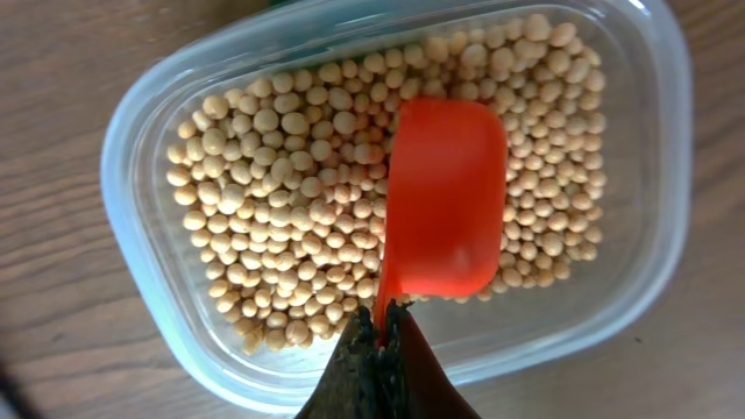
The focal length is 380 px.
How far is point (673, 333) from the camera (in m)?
0.217
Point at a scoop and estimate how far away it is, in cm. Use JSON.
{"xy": [448, 156], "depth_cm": 10.4}
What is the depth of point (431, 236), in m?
0.103
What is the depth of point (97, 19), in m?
0.148
